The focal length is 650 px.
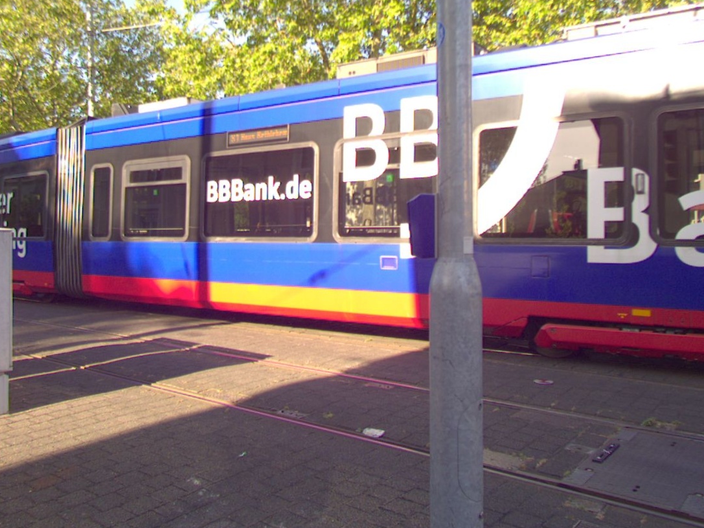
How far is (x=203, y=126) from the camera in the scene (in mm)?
9209

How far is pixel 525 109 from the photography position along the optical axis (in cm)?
700

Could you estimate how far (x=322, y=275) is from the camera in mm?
8209

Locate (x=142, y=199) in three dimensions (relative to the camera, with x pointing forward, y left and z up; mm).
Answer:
(9814, 3280, 973)

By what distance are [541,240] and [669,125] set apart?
2741mm

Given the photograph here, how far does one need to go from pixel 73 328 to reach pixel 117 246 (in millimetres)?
1519

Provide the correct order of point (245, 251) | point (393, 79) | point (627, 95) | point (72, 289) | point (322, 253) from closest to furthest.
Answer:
point (627, 95)
point (393, 79)
point (322, 253)
point (245, 251)
point (72, 289)

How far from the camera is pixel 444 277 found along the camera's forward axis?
740 cm

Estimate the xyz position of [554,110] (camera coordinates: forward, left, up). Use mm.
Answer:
(6681, -2013, 1506)

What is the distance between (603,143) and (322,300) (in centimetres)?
365

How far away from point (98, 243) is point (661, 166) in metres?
8.36

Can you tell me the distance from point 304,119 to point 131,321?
421 centimetres

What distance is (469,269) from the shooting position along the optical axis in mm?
7271

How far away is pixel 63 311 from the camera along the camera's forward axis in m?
11.3

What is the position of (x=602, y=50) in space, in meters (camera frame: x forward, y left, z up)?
(6.56, -2.45, 2.05)

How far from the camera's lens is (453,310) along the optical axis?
291 inches

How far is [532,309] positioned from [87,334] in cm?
740

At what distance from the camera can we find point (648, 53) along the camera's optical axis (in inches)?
251

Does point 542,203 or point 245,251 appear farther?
point 245,251

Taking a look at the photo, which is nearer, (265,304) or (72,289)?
(265,304)

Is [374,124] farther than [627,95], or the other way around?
[374,124]

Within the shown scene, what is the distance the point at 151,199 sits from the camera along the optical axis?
998cm

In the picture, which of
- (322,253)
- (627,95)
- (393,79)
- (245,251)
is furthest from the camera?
(245,251)
